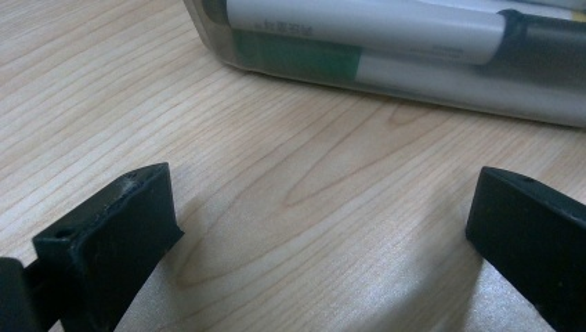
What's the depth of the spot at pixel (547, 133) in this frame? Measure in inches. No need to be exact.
About 5 in from the camera.
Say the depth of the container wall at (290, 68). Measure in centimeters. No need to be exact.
The camera is 11 cm from the container wall at (290, 68).
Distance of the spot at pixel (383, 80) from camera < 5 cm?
No.
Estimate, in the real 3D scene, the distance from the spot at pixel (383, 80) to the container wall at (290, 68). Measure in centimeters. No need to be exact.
roughly 3 cm
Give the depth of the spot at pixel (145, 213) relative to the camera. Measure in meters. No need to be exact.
Depth: 0.07 m.
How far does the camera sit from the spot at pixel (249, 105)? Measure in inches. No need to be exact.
I'd estimate 5 in.
